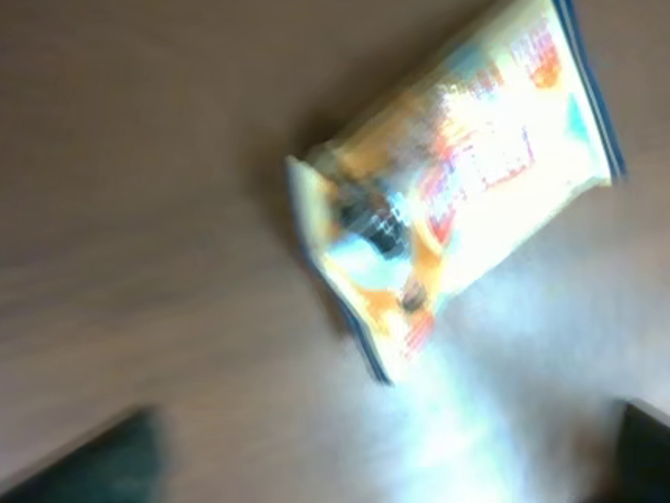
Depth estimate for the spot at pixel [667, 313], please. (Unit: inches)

16.8

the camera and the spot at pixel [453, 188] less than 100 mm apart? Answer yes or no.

no

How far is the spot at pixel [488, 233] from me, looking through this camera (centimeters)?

28.5

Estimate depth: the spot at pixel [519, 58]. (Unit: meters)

0.265

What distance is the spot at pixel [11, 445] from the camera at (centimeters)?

24.3

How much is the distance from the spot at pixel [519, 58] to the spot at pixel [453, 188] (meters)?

0.080

